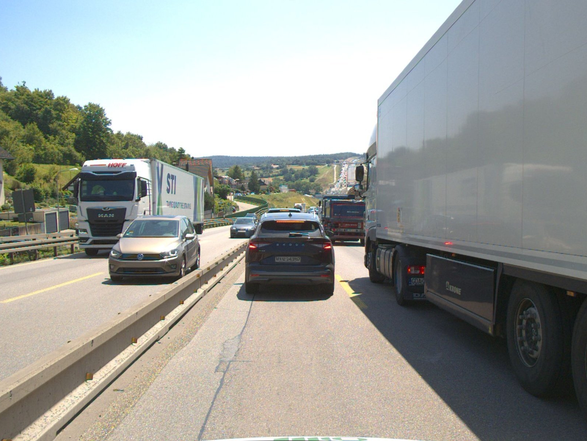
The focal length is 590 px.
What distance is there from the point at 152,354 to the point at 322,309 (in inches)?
154

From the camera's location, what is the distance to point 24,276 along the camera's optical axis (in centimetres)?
1569

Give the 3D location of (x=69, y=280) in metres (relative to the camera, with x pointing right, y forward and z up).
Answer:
(-5.55, 14.63, -1.42)

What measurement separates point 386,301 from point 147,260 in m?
6.58

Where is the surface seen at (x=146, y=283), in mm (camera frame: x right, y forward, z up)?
(-3499, 14060, -1416)

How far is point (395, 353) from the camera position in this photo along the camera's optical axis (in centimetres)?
679

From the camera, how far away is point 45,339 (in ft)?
24.5

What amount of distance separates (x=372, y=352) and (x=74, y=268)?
1360 centimetres

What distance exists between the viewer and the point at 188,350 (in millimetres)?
6900

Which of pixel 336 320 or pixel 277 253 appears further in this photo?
pixel 277 253

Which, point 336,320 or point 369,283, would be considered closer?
point 336,320

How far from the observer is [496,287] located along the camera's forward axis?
20.1 feet

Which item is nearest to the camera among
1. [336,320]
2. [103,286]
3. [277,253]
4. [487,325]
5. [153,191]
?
[487,325]

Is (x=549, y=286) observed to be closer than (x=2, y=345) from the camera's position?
Yes

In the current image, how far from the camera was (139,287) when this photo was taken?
13.1 metres

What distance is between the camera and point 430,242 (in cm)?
854

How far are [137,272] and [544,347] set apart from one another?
456 inches

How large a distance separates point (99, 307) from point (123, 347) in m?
4.59

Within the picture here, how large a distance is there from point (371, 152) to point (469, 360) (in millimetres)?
9234

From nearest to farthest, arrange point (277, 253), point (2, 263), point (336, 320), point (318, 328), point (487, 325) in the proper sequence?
point (487, 325)
point (318, 328)
point (336, 320)
point (277, 253)
point (2, 263)

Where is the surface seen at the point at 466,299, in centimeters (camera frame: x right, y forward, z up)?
(207, 711, -90)

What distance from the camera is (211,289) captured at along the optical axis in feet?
41.1

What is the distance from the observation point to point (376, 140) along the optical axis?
13.6m
